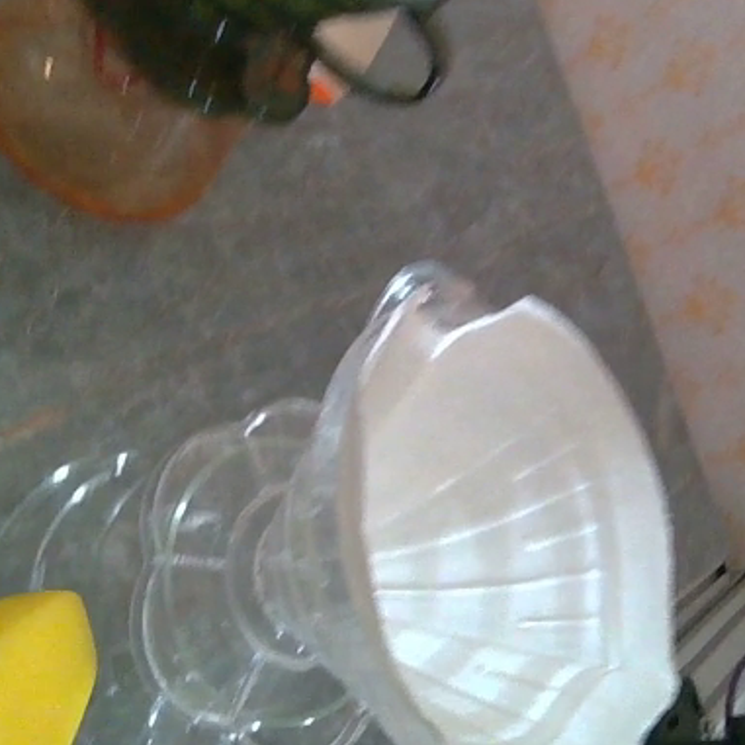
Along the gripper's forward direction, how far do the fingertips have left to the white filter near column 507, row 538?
about 9.3 centimetres
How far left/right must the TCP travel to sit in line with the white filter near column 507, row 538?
right 1.1 centimetres
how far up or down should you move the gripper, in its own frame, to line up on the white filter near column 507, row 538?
down 6.4 centimetres
